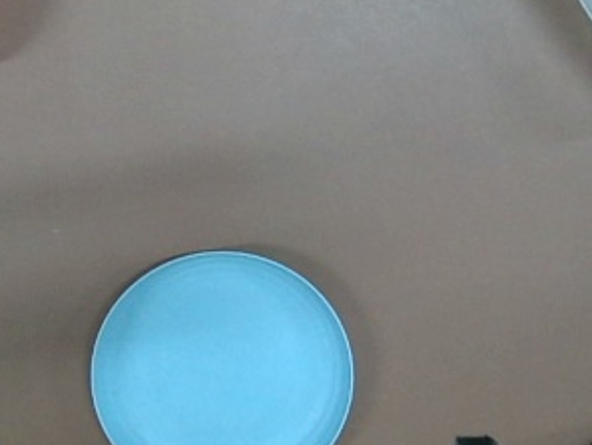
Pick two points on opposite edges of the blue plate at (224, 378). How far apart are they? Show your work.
True span ≈ 20.2 cm
Edges: (90, 377), (353, 377)
Span in the image = 353 - 90 = 263 px
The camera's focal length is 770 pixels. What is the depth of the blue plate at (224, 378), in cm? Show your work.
Depth = focal length * true span / span in the image = 770 * 20.2 / 263 = 59.1 cm
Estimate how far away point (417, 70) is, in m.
0.578
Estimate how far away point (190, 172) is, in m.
0.585
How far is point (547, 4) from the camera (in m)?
0.573
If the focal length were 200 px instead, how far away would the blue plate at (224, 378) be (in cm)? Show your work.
Depth = focal length * true span / span in the image = 200 * 20.2 / 263 = 15.4 cm
